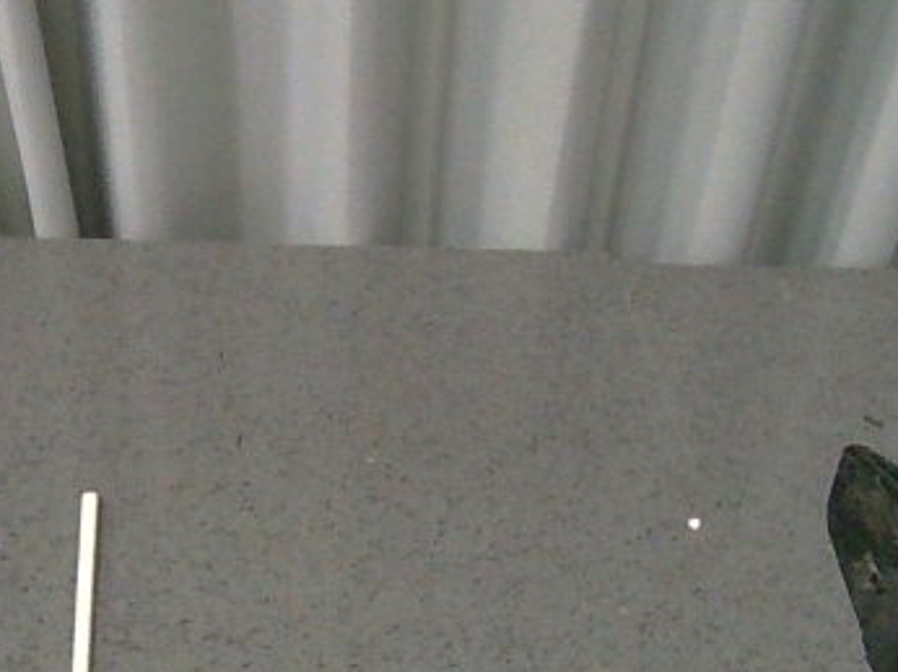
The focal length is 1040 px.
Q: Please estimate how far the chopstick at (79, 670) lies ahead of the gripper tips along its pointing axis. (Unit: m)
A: 0.189 meters
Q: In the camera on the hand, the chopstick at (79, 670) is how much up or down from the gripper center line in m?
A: down: 0.279 meters
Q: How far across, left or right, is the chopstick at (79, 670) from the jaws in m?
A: left: 0.095 meters
